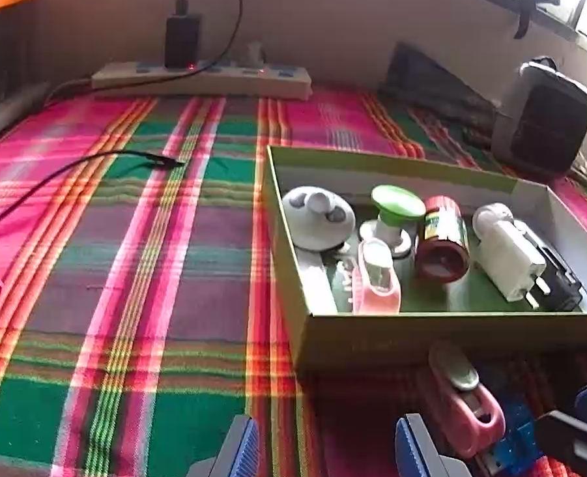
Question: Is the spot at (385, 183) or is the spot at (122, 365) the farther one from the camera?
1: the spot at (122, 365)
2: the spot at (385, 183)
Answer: 2: the spot at (385, 183)

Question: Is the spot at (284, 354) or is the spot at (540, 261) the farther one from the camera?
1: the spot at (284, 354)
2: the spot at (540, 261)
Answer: 2: the spot at (540, 261)

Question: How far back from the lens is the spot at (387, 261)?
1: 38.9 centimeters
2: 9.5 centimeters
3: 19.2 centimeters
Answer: 3: 19.2 centimeters

